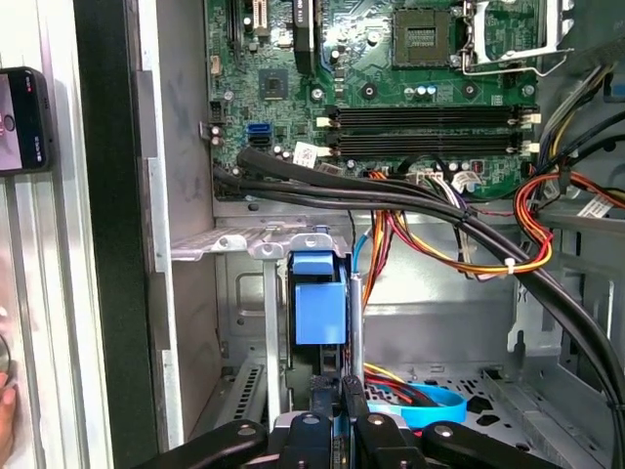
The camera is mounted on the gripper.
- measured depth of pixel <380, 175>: 26.6 centimeters
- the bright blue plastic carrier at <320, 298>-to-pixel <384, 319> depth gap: 16.3 centimeters
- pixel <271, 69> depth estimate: 28.7 centimeters
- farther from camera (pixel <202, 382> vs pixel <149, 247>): pixel <202, 382>
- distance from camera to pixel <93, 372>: 33.5 centimeters
